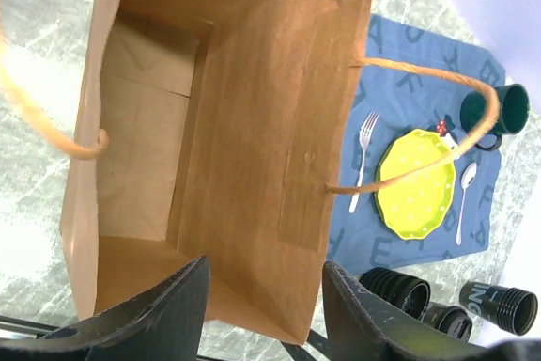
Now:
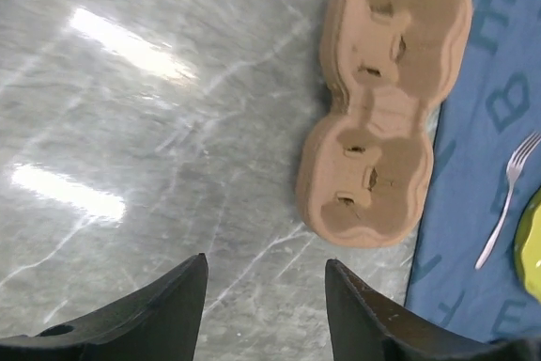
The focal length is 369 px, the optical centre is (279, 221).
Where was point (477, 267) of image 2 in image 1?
[351, 211]
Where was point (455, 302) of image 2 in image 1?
[337, 236]
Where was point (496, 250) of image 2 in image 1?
[362, 198]
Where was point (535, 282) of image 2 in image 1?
[393, 222]
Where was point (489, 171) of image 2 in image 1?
[346, 139]
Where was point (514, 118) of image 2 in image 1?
[357, 103]
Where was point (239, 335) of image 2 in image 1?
hidden
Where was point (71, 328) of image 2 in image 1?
on the gripper
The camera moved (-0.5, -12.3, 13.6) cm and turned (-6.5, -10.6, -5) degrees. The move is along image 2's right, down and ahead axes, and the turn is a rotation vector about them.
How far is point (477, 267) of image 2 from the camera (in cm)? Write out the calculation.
Match in image 1: (351, 211)
Lens distortion: small
With the camera's turn undone = (351, 211) rotated by (6.5, 10.6, 5) degrees = (429, 177)
Parallax in y = 177 - 267 = -90 px
Pixels from centre = 177 - 221 = -44 px
Depth = (focal length · move down - pixels from centre · move ahead) / parallax = (369 · (-12.3) - (-44) · 13.6) / (-90) = (-4538.7 - (-598.4)) / (-90) = -3940.3 / (-90) = 43.8 cm
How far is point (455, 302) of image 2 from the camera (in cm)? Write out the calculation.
Match in image 1: (337, 236)
Lens distortion: small
With the camera's turn undone = (337, 236) rotated by (6.5, 10.6, 5) degrees = (410, 202)
Parallax in y = 202 - 302 = -100 px
Pixels from centre = 202 - 221 = -19 px
Depth = (focal length · move down - pixels from centre · move ahead) / parallax = (369 · (-12.3) - (-19) · 13.6) / (-100) = (-4538.7 - (-258.4)) / (-100) = -4280.3 / (-100) = 42.8 cm
